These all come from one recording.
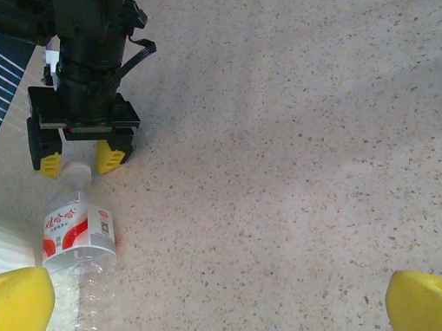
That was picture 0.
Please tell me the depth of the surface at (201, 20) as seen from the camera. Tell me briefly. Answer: Maybe 17.9 in.
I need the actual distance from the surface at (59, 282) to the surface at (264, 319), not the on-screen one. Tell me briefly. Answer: Looks like 8.2 in.
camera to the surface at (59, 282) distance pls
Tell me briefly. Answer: Its depth is about 13.2 in.
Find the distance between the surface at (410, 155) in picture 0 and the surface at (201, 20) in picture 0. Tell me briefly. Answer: Approximately 12.5 in.
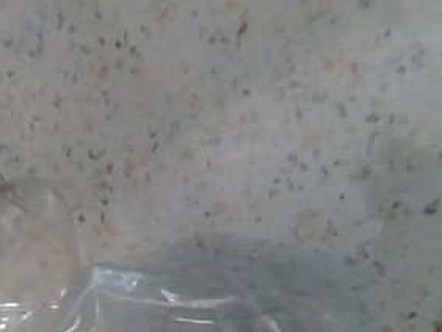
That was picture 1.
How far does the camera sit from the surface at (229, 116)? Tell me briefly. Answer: Roughly 6.2 in from the viewpoint.
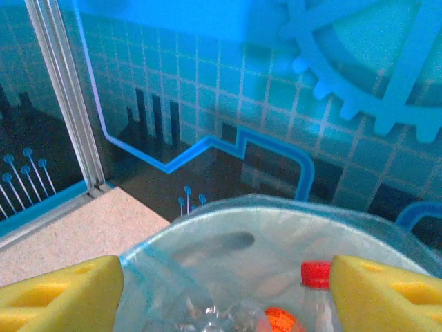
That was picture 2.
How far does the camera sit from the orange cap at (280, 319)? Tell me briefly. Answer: Somewhere near 11.0 in.
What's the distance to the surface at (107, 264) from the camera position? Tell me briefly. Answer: Looks like 3.3 in.
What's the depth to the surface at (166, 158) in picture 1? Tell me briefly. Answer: Somewhere near 6.4 in.
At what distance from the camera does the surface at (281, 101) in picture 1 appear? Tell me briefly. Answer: I'd say 6.1 in.
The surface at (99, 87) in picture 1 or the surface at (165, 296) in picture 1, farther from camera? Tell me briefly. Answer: The surface at (99, 87) in picture 1 is the farther one.
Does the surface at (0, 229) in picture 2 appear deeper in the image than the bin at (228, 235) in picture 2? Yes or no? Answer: Yes.
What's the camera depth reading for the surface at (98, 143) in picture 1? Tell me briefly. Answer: 6.6 in or so.
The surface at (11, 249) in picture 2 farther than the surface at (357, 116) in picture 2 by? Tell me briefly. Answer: Close to 10.4 in.
